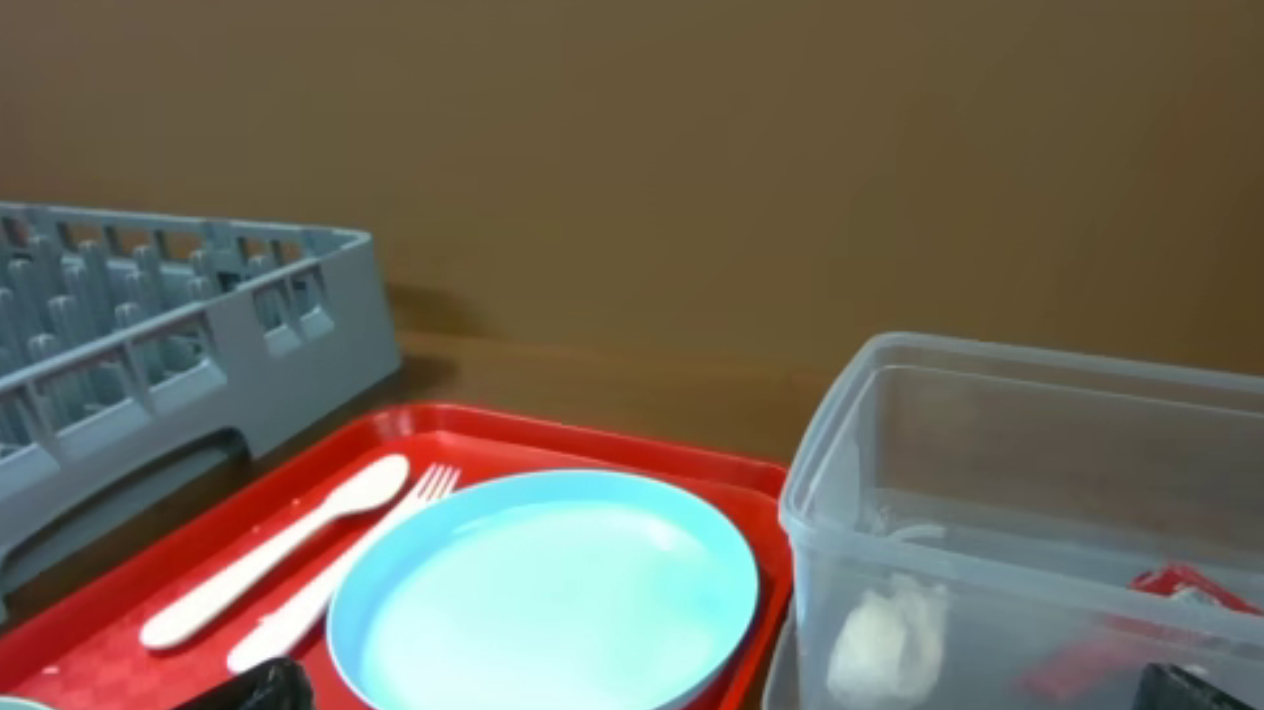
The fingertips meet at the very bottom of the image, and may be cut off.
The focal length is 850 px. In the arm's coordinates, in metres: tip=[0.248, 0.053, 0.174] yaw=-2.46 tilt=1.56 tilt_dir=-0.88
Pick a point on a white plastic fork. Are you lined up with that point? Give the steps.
White plastic fork: pixel (285, 627)
Going straight down, the gripper lands: below the picture
Offset right in the picture ≈ -0.191 m
Offset up in the picture ≈ 0.215 m
Picture right, in the arm's axes = (cos(yaw), sin(yaw)) = (cos(-2.46), sin(-2.46)) = (-0.777, -0.630)
Picture up, in the arm's axes = (-sin(yaw), cos(yaw)) = (0.630, -0.777)
Move = offset right × picture right + offset up × picture up = -0.191 × (-0.777, -0.630) + 0.215 × (0.630, -0.777) = (0.284, -0.047) m
Goal = tip + move = (0.248, 0.053) + (0.284, -0.047) = (0.532, 0.006) m
Length of the move = √(0.284² + (-0.047)²) = 0.288 m
Lined up (within 0.02 m)? 0.288 ≥ 0.02, so no
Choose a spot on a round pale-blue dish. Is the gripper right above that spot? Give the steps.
Round pale-blue dish: pixel (539, 617)
Going straight down, the gripper lands: below the picture
Offset right in the picture ≈ -0.082 m
Offset up in the picture ≈ 0.227 m
Picture right, in the arm's axes = (cos(yaw), sin(yaw)) = (cos(-2.46), sin(-2.46)) = (-0.777, -0.630)
Picture up, in the arm's axes = (-sin(yaw), cos(yaw)) = (0.630, -0.777)
Move = offset right × picture right + offset up × picture up = -0.082 × (-0.777, -0.630) + 0.227 × (0.630, -0.777) = (0.207, -0.125) m
Goal = tip + move = (0.248, 0.053) + (0.207, -0.125) = (0.455, -0.072) m
Length of the move = √(0.207² + (-0.125)²) = 0.242 m
Lined up (within 0.02 m)? 0.242 ≥ 0.02, so no
